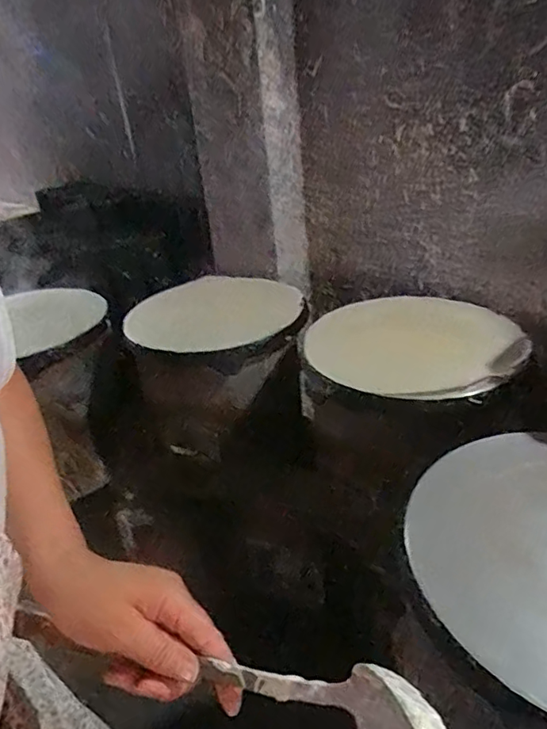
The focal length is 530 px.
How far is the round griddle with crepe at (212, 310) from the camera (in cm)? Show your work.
Opposite edges: (123, 320), (303, 308)
Real size: about 39.7 cm
Size in pixels = sqrt((303 - 123)^2 + (320 - 308)^2) = 180 px
Depth = focal length * real size / size in pixels = 530 * 39.7 / 180 = 116.9 cm
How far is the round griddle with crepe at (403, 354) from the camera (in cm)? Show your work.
Opposite edges: (302, 348), (531, 348)
Real size: about 41.4 cm
Size in pixels = 531 - 302 = 229 px
Depth = focal length * real size / size in pixels = 530 * 41.4 / 229 = 95.8 cm
